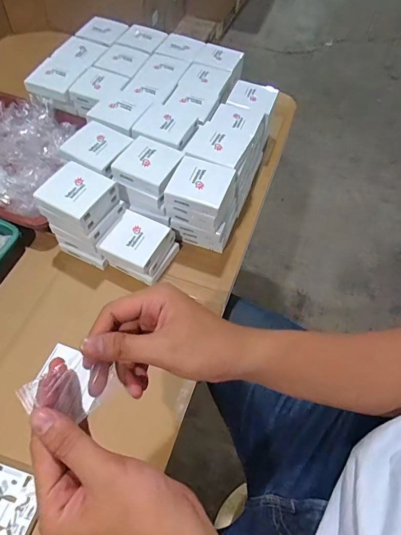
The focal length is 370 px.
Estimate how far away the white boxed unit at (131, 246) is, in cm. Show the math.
Edge pixels: (108, 233), (164, 261)
Actual size: about 9.7 cm
Size in pixels = sqrt((164 - 108)^2 + (261 - 233)^2) = 63 px
Depth = focal length * actual size / size in pixels = 370 * 9.7 / 63 = 57.0 cm
